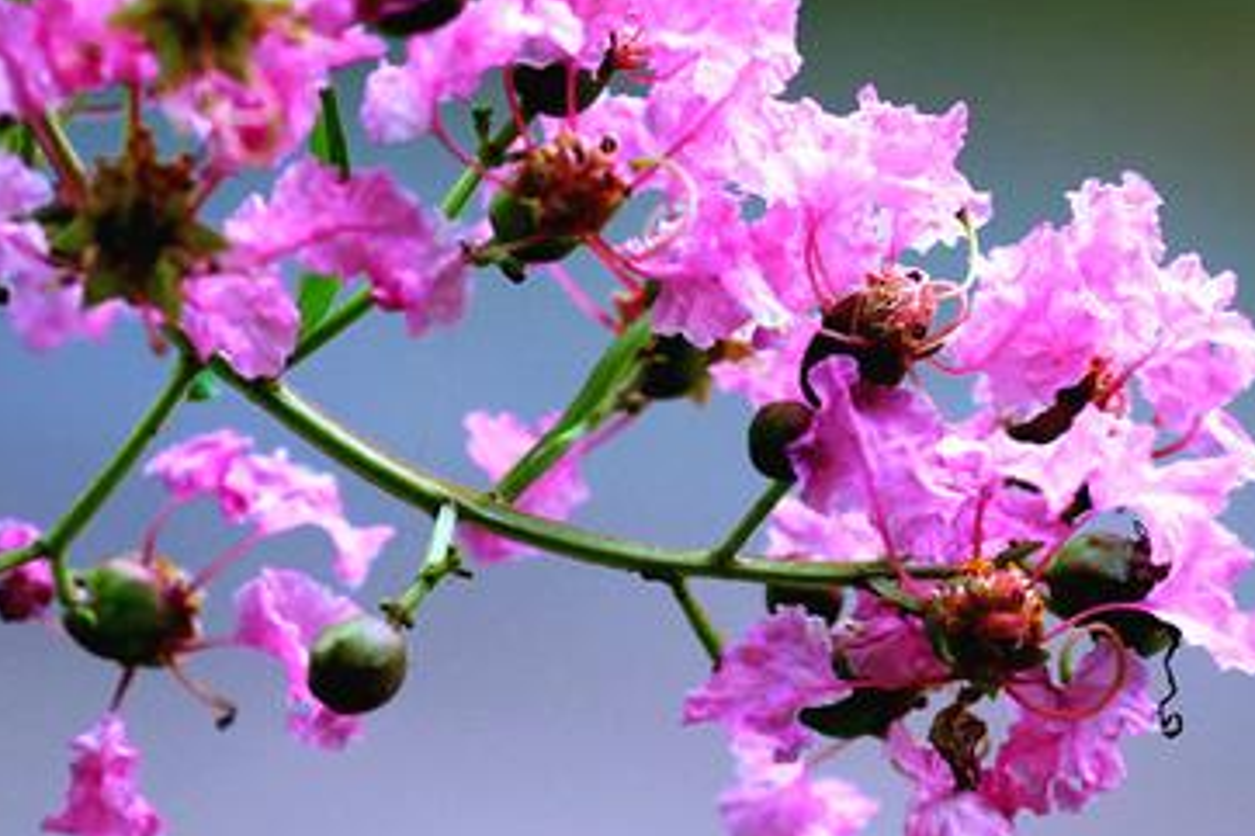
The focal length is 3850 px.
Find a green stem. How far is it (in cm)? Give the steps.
Pixel: (518, 522)
Edge pixels: (213, 369), (948, 570)
Span in the image = √((948 - 213)² + (570 - 369)²) = 762 px
Actual span ≈ 5.5 cm
Distance from the camera = focal length · actual span / span in the image = 3850 · 5.5 / 762 = 27.8 cm
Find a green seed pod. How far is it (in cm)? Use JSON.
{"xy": [133, 612], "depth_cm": 28.1}
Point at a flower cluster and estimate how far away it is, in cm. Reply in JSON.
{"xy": [608, 192], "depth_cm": 26.9}
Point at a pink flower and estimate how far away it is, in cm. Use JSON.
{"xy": [1107, 313], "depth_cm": 27.7}
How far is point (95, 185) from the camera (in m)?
0.247
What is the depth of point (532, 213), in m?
0.269
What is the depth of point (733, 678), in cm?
27.7
